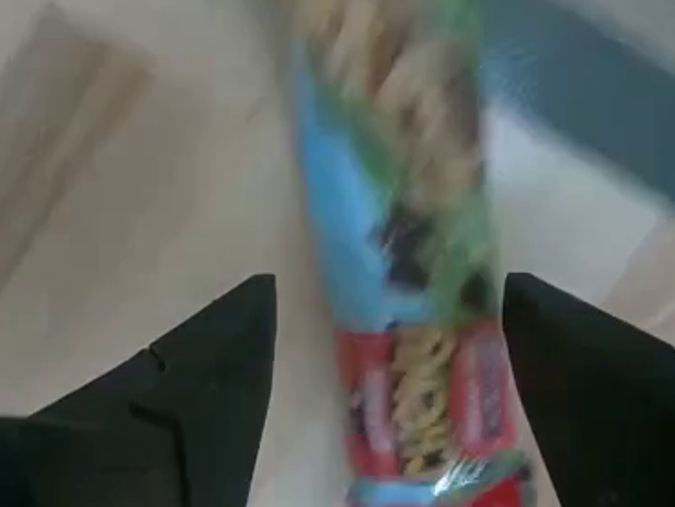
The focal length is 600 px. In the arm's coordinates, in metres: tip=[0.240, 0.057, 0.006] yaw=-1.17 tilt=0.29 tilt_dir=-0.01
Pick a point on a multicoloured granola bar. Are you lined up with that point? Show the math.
Multicoloured granola bar: at (386, 154)
Spot straight below the gripper: (387, 291)
Offset right in the picture ≈ -0.001 m
Offset up in the picture ≈ 0.025 m
Picture right, in the arm's axes = (cos(yaw), sin(yaw)) = (cos(-1.17), sin(-1.17)) = (0.390, -0.921)
Picture up, in the arm's axes = (-sin(yaw), cos(yaw)) = (0.921, 0.390)
Move = offset right * picture right + offset up * picture up = -0.001 * (0.390, -0.921) + 0.025 * (0.921, 0.390) = (0.023, 0.011) m
Target = tip + move = (0.240, 0.057) + (0.023, 0.011) = (0.263, 0.068) m
Length of the move = sqrt(0.023^2 + 0.011^2) = 0.025 m
Lined up (within 0.02 m)? 0.025 >= 0.02, so no
